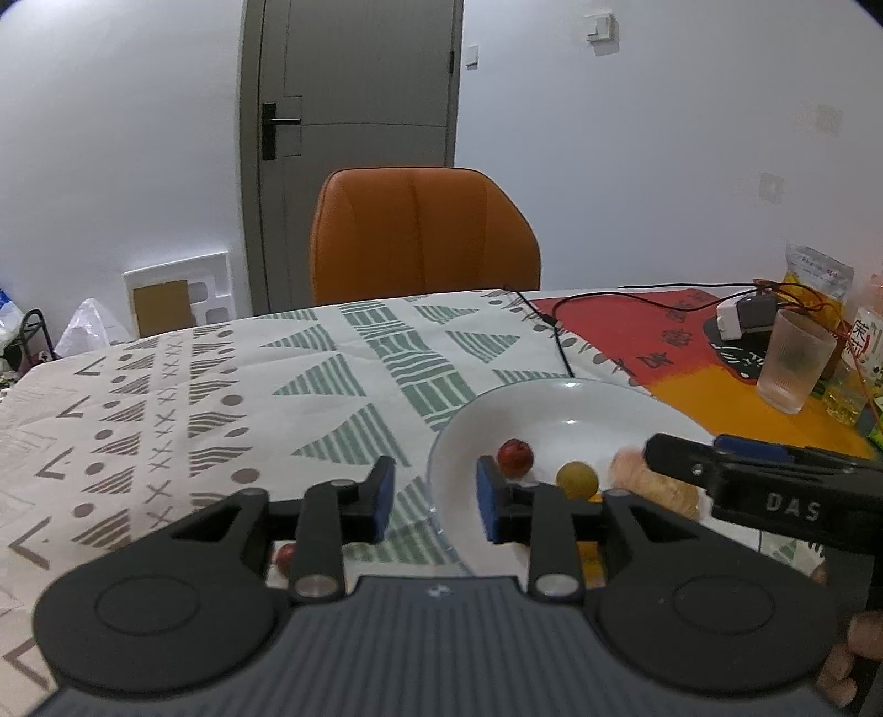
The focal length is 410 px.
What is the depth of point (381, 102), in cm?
136.0
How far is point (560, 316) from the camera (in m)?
0.512
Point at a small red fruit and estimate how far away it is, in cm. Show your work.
Location: (514, 457)
Endpoints: (501, 445), (528, 471)
Span in the image = √((528 − 501)² + (471 − 445)²) = 37 px
Actual span ≈ 2.4 cm
Depth = focal length × actual span / span in the image = 410 × 2.4 / 37 = 26.6 cm
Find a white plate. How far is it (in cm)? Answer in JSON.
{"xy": [584, 398], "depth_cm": 28.9}
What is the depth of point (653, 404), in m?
0.275
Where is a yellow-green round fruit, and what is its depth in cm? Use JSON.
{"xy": [575, 480], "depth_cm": 22.4}
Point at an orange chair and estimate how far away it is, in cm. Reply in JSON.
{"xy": [421, 235], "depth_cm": 76.9}
